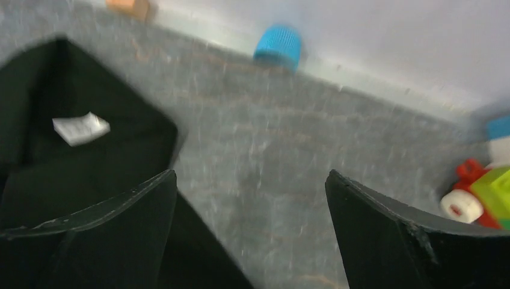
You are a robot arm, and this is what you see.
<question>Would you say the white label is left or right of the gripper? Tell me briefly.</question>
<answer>Left, judging by the image.</answer>
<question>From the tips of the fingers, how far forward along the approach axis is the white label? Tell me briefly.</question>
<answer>Roughly 6.9 cm ahead of the tips.</answer>
